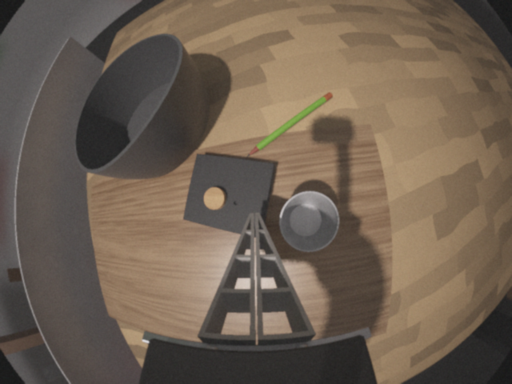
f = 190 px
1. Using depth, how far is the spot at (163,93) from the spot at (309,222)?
Roughly 10.9 inches.
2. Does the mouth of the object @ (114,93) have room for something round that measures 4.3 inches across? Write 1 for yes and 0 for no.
1
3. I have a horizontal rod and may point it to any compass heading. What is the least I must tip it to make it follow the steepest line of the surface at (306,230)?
Roughly 0°.
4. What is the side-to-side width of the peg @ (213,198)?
Roughly 0.9 inches.
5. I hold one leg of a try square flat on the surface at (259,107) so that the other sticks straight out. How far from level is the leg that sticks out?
Roughly 90°.
